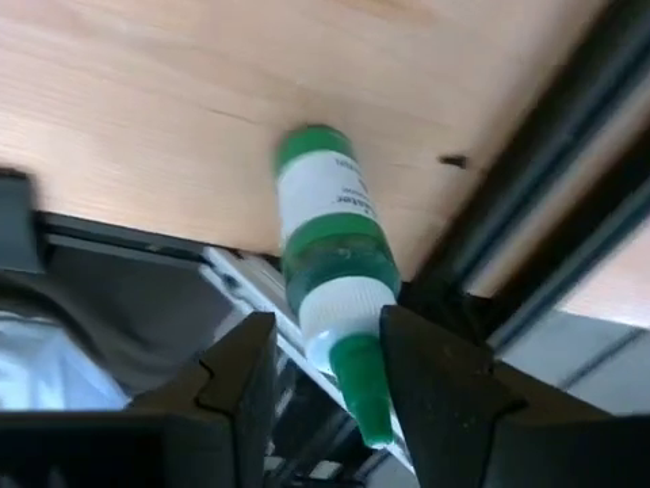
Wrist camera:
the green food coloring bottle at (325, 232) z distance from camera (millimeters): 133
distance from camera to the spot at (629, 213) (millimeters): 209
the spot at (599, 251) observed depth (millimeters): 224
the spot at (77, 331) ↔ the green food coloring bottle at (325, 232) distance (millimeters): 469
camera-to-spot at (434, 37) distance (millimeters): 150
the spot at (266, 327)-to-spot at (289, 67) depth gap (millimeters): 62
